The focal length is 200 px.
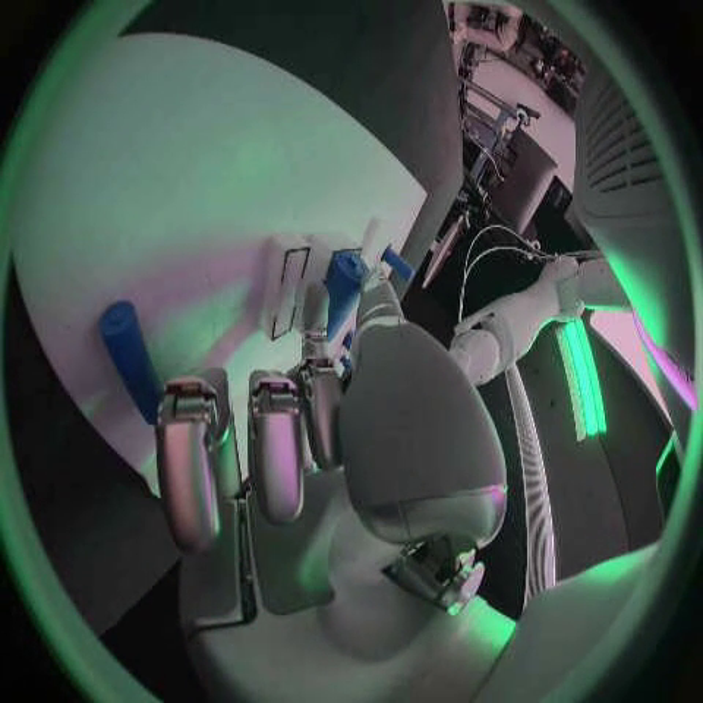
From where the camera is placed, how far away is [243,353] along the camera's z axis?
127 millimetres

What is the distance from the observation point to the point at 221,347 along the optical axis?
0.10 metres

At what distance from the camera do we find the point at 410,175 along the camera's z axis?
180mm

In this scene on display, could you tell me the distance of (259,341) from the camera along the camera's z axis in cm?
13.7

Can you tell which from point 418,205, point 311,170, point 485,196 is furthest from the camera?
point 485,196

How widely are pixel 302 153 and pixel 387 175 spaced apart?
0.334ft

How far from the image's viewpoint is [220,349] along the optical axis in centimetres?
10.5

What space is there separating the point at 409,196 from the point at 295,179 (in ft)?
0.61

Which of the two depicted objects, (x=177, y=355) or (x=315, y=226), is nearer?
(x=177, y=355)

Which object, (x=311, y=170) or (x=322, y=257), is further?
(x=322, y=257)

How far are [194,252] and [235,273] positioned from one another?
25 mm

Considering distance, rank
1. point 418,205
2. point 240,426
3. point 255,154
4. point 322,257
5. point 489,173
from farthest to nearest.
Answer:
point 489,173 → point 418,205 → point 240,426 → point 322,257 → point 255,154

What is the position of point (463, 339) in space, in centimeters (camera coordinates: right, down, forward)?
(21.6, -1.6, 32.4)

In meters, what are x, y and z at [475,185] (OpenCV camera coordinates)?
(0.507, -0.518, 0.569)

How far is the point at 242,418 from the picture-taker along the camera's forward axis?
0.549 feet

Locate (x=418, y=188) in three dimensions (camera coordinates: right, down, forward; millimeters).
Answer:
(96, -173, 218)

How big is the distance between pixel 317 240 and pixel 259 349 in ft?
0.25

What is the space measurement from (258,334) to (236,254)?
2.23 inches

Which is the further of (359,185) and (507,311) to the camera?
(507,311)

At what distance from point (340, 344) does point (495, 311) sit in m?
0.31

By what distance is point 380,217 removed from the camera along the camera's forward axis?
0.18 m

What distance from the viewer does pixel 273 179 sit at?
2.93 inches

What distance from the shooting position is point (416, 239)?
0.37m
